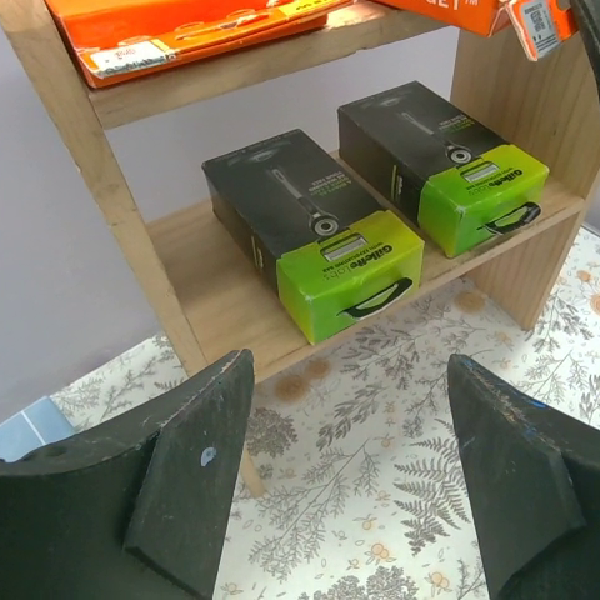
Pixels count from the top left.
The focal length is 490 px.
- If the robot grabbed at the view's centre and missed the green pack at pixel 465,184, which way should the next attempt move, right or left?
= right
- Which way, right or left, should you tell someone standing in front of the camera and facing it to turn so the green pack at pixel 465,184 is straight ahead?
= left
